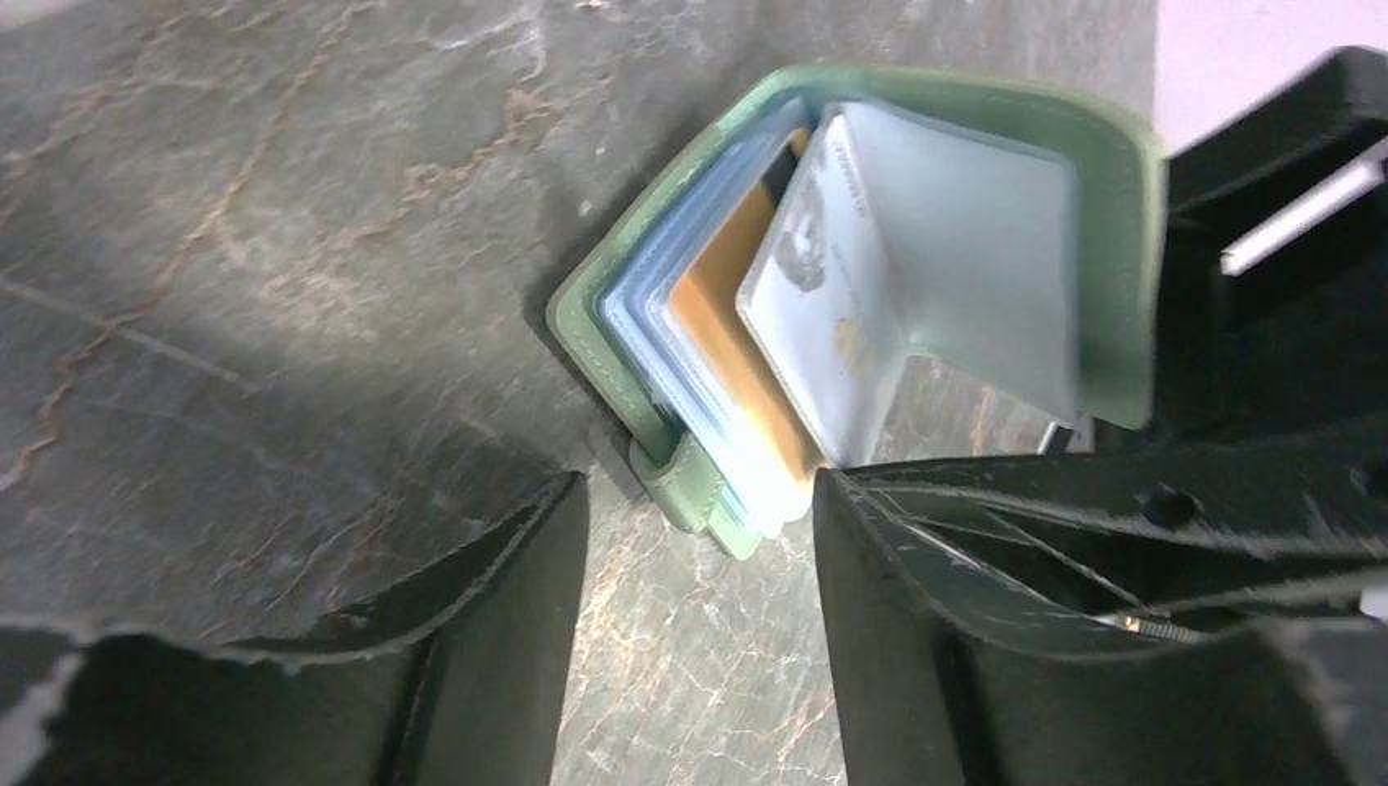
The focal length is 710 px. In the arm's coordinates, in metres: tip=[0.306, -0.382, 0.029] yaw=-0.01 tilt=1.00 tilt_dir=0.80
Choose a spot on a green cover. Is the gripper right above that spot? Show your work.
Green cover: at (1058, 118)
Where the gripper would land: (645, 467)
Offset right in the picture ≈ 0.031 m
Offset up in the picture ≈ 0.069 m
Picture right, in the arm's axes = (cos(yaw), sin(yaw)) = (cos(-0.01), sin(-0.01)) = (1.000, -0.010)
Picture up, in the arm's axes = (-sin(yaw), cos(yaw)) = (0.010, 1.000)
Move = offset right * picture right + offset up * picture up = 0.031 * (1.000, -0.010) + 0.069 * (0.010, 1.000) = (0.032, 0.069) m
Goal = tip + move = (0.306, -0.382) + (0.032, 0.069) = (0.338, -0.313) m
Distance to move = sqrt(0.032^2 + 0.069^2) = 0.076 m
Lined up (within 0.02 m)? 0.076 >= 0.02, so no
